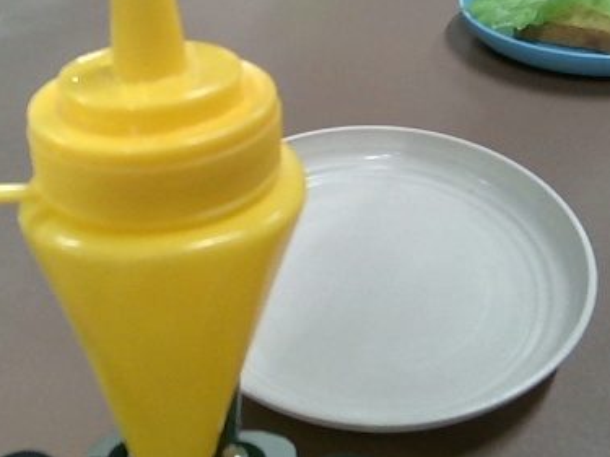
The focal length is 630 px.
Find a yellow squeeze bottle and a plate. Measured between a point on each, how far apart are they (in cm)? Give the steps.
Yellow squeeze bottle: at (163, 205), depth: about 8.8 cm
Plate: at (436, 282), depth: about 30.3 cm
Difference in the image plane: about 11.2 cm
Depth difference = 30.3 - 8.8 = 21.5 cm
Total distance = sqrt(difference in the image plane^2 + depth difference^2) = sqrt(11.2^2 + 21.5^2) = 24.2 cm
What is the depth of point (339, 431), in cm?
25.3
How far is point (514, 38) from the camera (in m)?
0.484
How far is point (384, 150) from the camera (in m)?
0.373
